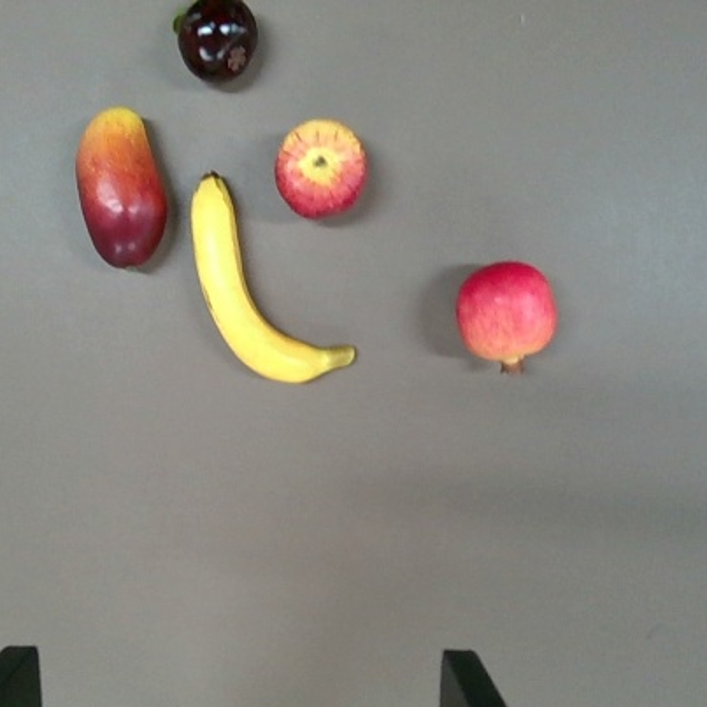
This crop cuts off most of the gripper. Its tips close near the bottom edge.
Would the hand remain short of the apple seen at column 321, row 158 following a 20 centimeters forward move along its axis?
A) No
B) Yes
B
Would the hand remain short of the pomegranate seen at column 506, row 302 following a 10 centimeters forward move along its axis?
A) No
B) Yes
B
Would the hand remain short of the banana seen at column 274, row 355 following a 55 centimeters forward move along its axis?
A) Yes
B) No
B
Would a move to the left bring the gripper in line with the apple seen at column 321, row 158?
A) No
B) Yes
A
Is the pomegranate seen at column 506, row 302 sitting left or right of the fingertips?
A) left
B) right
B
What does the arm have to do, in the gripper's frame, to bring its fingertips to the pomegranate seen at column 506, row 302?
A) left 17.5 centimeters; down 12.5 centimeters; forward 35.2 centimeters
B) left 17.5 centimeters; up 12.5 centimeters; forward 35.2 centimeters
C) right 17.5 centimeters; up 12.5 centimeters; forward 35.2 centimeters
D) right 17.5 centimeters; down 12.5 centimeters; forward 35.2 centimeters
C
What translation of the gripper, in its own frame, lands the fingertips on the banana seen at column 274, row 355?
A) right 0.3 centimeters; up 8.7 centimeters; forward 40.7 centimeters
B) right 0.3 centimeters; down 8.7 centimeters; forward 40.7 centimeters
A
